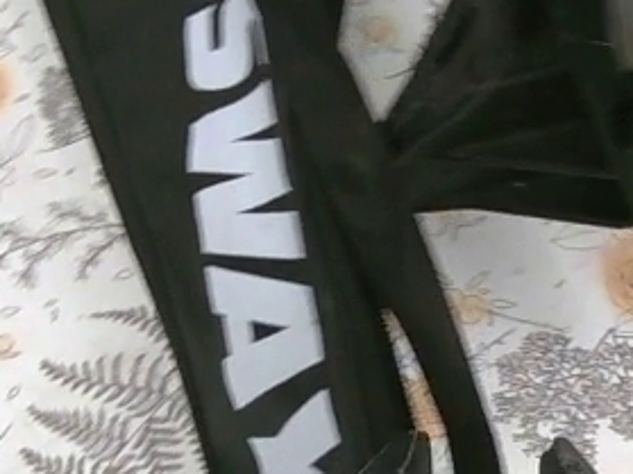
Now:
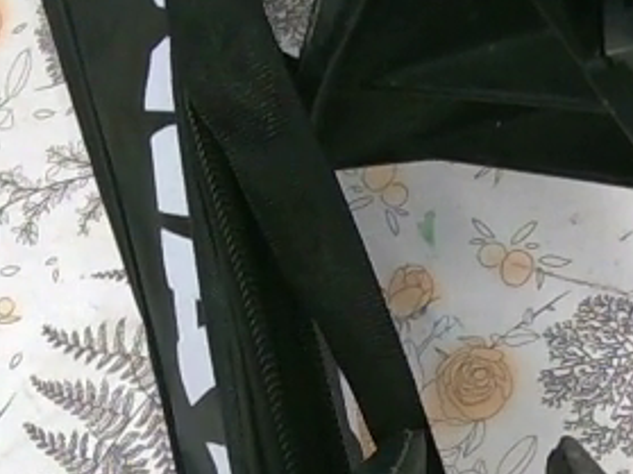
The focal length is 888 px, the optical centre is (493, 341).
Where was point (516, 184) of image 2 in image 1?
[472, 241]
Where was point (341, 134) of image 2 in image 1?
[403, 192]
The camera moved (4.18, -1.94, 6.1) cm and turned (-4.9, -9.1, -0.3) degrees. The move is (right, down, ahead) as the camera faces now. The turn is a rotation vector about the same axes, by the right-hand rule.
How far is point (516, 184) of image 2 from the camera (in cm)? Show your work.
Match in image 1: (472, 241)
Lens distortion: small
With the camera's turn undone = (472, 241) rotated by (4.9, 9.1, 0.3) degrees = (615, 162)
Disparity in x = 615 − 516 = 99 px
Pixels from centre = 615 − 493 = 122 px
Depth = (focal length × move right − pixels from centre × move ahead) / disparity = (888 × 4.18 − 122 × 6.1) / 99 = (3711.84 − 744.2) / 99 = 2967.64 / 99 = 30.0 cm
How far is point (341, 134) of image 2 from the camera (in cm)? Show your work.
Match in image 1: (403, 192)
Lens distortion: small
With the camera's turn undone = (403, 192) rotated by (4.9, 9.1, 0.3) degrees = (545, 113)
Disparity in x = 545 − 341 = 204 px
Pixels from centre = 545 − 493 = 52 px
Depth = (focal length × move right − pixels from centre × move ahead) / disparity = (888 × 4.18 − 52 × 6.1) / 204 = (3711.84 − 317.2) / 204 = 3394.64 / 204 = 16.6 cm
